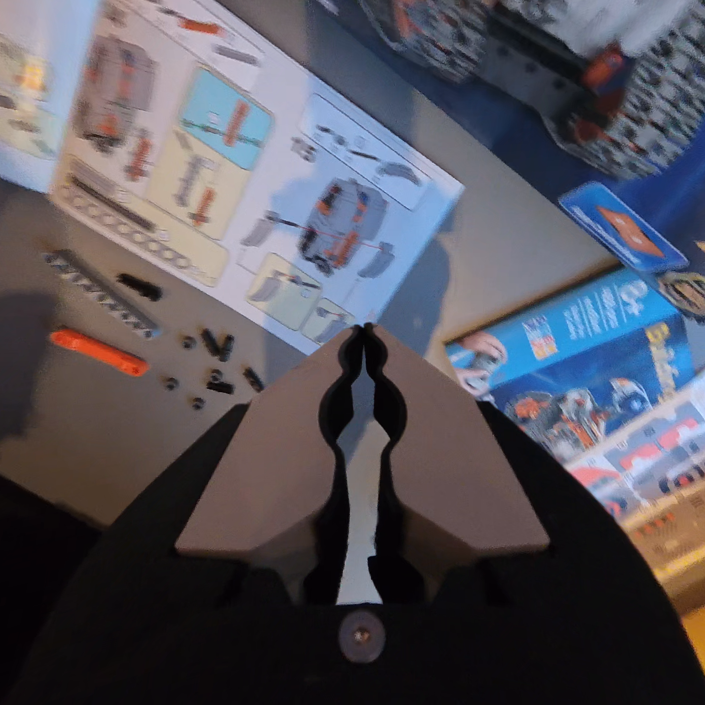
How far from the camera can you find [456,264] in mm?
216

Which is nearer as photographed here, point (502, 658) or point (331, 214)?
point (502, 658)

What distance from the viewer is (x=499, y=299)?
0.220 meters

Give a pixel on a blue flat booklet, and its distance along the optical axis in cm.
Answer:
(578, 362), 22.2 cm

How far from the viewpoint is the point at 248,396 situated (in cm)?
25.8

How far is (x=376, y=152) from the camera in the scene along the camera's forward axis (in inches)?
7.83

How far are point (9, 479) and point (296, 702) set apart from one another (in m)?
0.365

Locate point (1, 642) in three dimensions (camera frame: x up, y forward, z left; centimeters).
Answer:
(-24.0, 32.8, 28.9)

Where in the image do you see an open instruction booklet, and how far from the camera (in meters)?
(225, 160), 0.205 meters

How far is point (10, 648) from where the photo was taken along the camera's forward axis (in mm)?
330

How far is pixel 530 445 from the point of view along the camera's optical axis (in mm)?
82

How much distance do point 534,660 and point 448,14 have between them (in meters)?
0.171

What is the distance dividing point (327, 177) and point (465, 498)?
0.594 ft

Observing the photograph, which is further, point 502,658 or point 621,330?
point 621,330

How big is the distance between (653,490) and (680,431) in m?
0.046

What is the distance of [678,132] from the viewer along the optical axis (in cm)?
11.5

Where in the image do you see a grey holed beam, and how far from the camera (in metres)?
(102, 294), 0.239 metres

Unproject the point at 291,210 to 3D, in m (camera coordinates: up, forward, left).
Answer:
(0.076, 0.213, 0.032)

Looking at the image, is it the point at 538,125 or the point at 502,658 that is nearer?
the point at 502,658

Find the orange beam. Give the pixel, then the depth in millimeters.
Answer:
(99, 352), 250 millimeters

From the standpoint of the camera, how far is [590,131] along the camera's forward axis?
0.134 m
